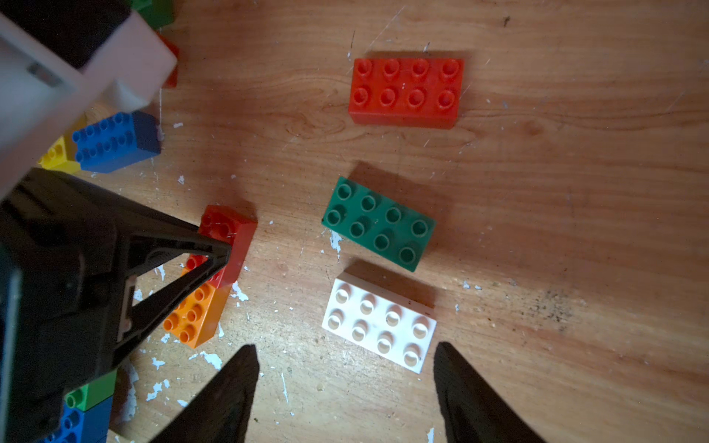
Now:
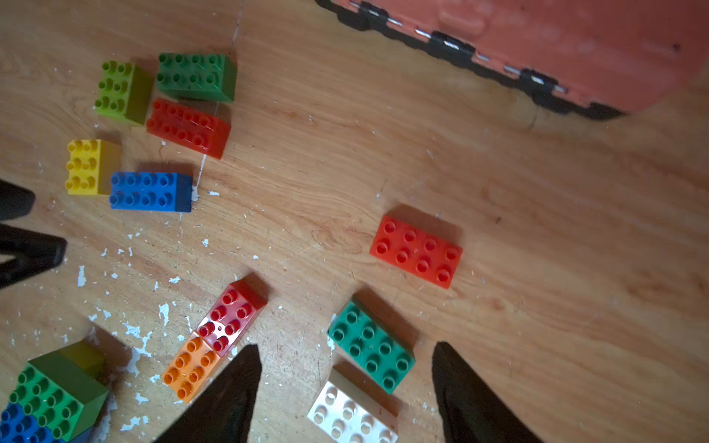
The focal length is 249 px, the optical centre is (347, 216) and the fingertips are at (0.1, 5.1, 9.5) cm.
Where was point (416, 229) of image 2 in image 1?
[397, 58]
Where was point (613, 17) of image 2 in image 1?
out of view
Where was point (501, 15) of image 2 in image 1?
out of view
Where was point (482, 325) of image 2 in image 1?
[517, 161]
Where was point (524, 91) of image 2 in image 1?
out of view
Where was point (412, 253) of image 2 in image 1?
[400, 89]
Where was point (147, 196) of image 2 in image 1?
[108, 141]
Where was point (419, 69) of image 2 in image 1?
out of view
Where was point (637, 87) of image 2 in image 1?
out of view
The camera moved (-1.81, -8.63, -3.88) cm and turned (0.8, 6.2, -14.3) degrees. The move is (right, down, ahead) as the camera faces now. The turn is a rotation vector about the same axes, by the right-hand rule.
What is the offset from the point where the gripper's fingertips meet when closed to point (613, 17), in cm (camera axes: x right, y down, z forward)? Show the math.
In image 1: out of view, so can't triangulate
Depth by eye: about 14.0 cm
Right of the camera: about 15.0 cm
Down from the camera: about -10.5 cm
From the fingertips = (right, down, depth) - fingertips = (15.0, -10.5, 14.0) - (0.1, 5.1, 9.5) = (14.9, -15.6, 4.5) cm
Between the fingers? no
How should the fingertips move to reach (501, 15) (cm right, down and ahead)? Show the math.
In image 1: out of view, so can't triangulate
Depth by eye: about 15.2 cm
Right of the camera: about 9.5 cm
Down from the camera: about -11.5 cm
From the fingertips = (right, down, depth) - fingertips = (9.5, -11.5, 15.2) - (0.1, 5.1, 9.5) = (9.4, -16.6, 5.7) cm
Between the fingers? no
